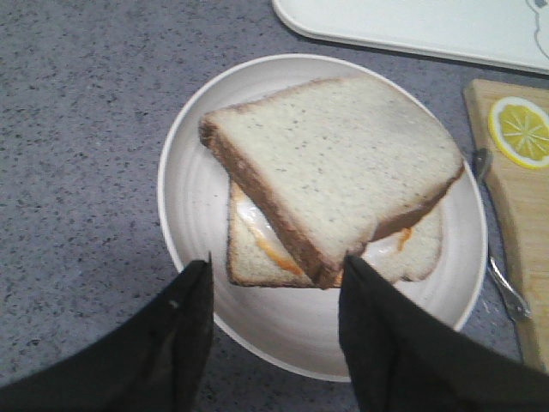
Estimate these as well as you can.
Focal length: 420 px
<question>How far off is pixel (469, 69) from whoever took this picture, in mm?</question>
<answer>358 mm</answer>
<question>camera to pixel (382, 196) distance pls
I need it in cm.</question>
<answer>22.1 cm</answer>
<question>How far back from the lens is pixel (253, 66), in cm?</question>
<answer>27.2 cm</answer>
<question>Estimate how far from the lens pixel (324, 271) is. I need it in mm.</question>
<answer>189 mm</answer>
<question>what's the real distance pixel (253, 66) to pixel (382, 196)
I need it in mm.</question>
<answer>120 mm</answer>
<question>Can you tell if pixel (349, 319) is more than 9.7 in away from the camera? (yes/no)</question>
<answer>No</answer>
